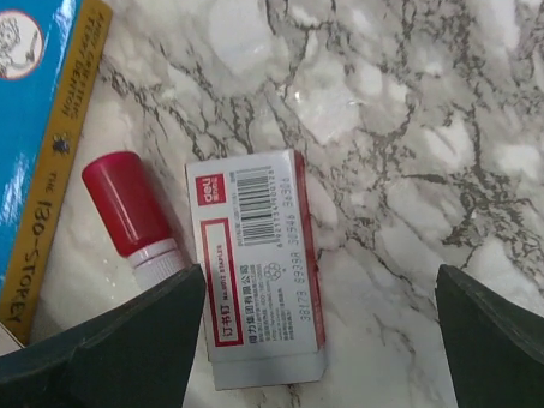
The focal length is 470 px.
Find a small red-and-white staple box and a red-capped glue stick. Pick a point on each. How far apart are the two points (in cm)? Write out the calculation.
Small red-and-white staple box: at (255, 267), depth ≈ 15.7 cm
Red-capped glue stick: at (129, 207), depth ≈ 15.9 cm
Gap across the image ≈ 4.8 cm
Depth gap = 15.9 - 15.7 = 0.2 cm
Total distance = sqrt(gap across the image^2 + depth gap^2) = sqrt(4.8^2 + 0.2^2) = 4.8 cm
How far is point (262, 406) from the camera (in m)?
0.171
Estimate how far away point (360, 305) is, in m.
0.168
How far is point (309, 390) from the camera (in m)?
0.170
